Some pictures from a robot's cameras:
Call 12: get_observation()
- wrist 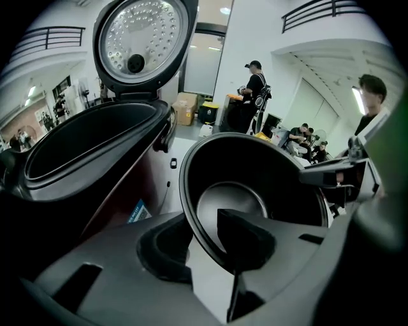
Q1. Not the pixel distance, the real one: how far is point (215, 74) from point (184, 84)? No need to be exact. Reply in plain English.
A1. The estimated distance from point (184, 84) to point (215, 74) is 0.9 metres.

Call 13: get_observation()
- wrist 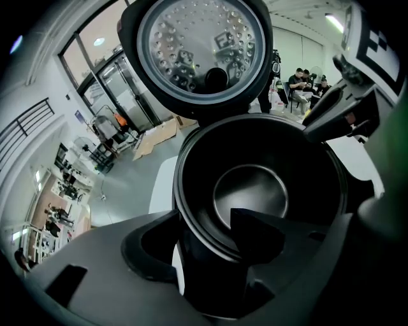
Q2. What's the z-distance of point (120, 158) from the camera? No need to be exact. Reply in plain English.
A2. Point (120, 158) has a depth from the camera of 2.4 metres.

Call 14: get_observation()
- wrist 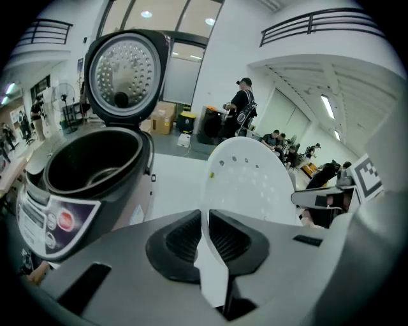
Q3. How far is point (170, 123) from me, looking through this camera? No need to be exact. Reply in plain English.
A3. The distance between the camera and point (170, 123) comes out to 2.2 metres.

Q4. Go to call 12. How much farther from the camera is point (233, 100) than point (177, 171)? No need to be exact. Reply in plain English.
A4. How much farther point (233, 100) is than point (177, 171) from the camera: 1.4 metres.

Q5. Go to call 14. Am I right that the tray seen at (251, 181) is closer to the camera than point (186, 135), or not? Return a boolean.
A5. True

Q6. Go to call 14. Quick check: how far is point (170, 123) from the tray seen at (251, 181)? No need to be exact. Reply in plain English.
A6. distance from point (170, 123) to the tray seen at (251, 181) is roughly 2.5 metres

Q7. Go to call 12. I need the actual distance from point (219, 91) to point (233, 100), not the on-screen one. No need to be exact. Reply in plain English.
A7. The actual distance between point (219, 91) and point (233, 100) is close to 0.8 metres.

